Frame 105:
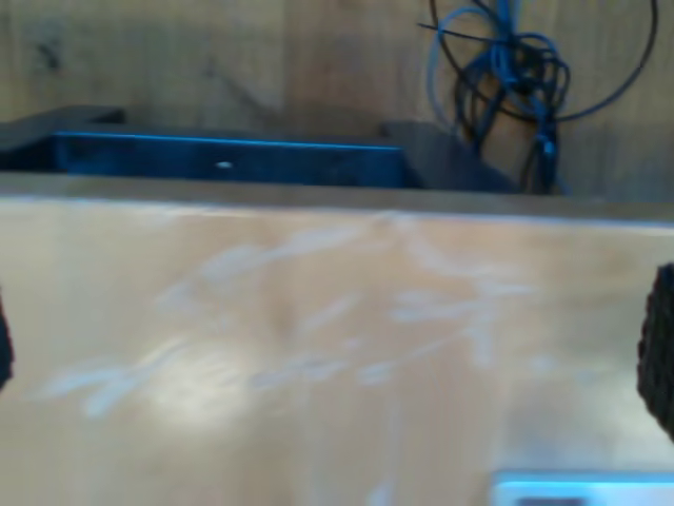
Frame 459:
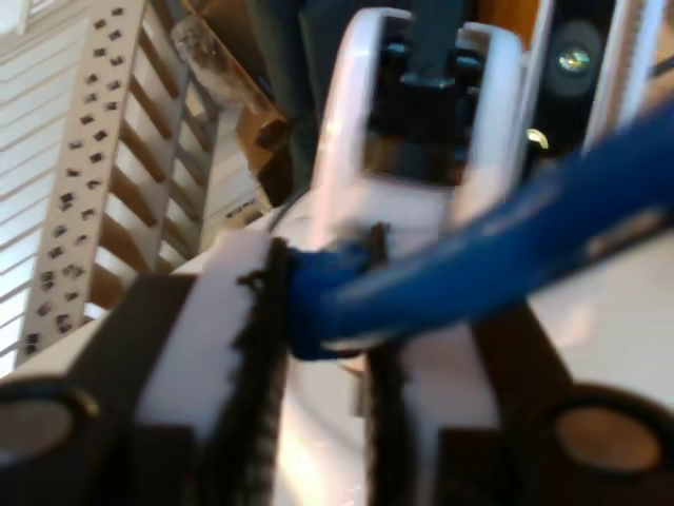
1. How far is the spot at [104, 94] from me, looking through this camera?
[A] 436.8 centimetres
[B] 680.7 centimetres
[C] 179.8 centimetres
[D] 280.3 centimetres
D
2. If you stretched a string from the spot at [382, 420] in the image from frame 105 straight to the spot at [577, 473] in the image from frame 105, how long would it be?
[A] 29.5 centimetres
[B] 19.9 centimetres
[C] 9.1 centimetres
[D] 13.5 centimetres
C
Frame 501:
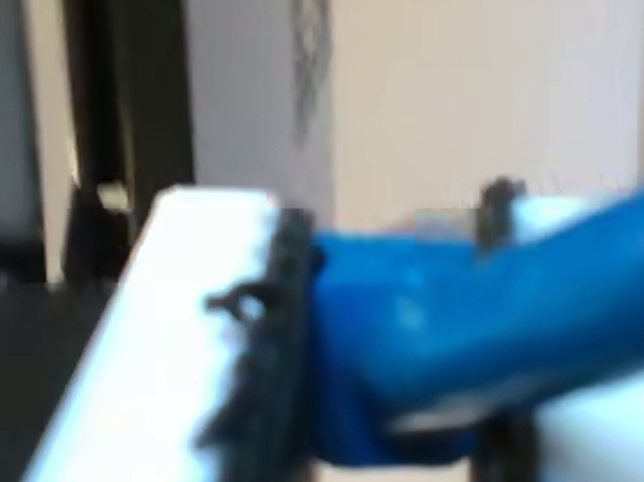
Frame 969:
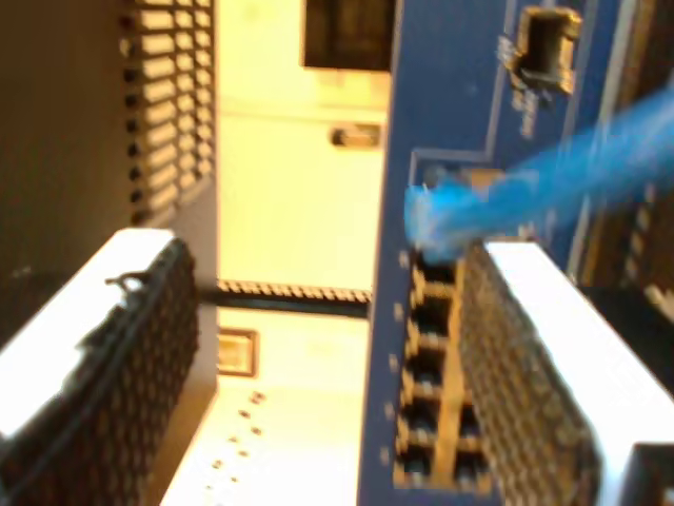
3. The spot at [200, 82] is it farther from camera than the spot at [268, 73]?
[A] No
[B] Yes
A
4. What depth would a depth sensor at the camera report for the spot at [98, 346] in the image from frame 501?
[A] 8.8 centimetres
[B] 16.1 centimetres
A
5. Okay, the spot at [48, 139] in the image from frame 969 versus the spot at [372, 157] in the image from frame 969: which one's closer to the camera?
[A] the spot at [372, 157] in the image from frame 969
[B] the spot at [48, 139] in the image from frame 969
B
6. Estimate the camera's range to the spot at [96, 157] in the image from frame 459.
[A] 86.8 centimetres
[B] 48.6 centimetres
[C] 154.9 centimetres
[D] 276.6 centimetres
D
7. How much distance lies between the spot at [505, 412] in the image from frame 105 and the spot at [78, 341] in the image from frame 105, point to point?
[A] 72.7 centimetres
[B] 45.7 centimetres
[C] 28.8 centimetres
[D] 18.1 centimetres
D
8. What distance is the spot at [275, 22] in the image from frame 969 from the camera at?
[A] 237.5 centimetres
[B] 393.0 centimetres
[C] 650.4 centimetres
A
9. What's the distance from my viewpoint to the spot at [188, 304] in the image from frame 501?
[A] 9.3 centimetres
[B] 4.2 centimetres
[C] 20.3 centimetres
A
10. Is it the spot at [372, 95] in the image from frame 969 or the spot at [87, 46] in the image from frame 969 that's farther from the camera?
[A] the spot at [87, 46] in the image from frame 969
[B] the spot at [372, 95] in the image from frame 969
B
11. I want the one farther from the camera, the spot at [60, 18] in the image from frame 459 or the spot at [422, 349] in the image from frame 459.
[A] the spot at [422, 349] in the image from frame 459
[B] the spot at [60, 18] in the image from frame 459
B
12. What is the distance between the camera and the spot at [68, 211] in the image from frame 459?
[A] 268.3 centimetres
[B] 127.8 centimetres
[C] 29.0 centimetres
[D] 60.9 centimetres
A
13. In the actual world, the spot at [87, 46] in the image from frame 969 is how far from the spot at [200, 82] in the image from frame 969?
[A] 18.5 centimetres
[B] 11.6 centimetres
A
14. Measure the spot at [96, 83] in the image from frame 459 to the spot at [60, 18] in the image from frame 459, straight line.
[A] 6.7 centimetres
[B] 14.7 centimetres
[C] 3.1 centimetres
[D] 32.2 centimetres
D
